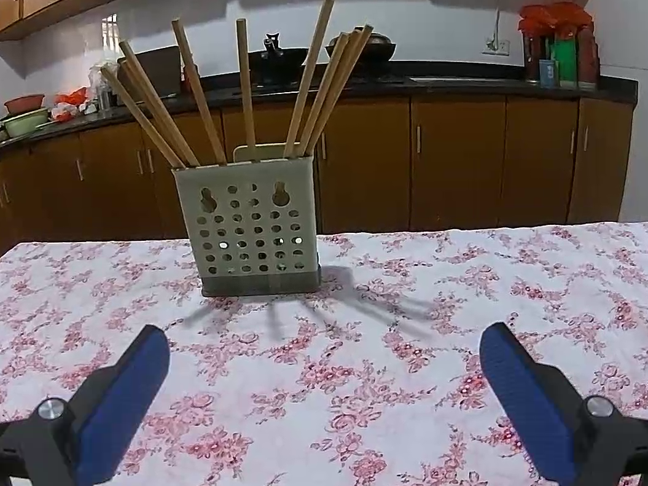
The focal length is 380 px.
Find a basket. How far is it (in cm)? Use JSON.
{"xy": [251, 227], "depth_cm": 35.9}
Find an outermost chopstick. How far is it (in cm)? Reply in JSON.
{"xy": [152, 133], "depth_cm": 30.9}
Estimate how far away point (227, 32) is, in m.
1.831
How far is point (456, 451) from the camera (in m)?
0.201
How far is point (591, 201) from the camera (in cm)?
152.7
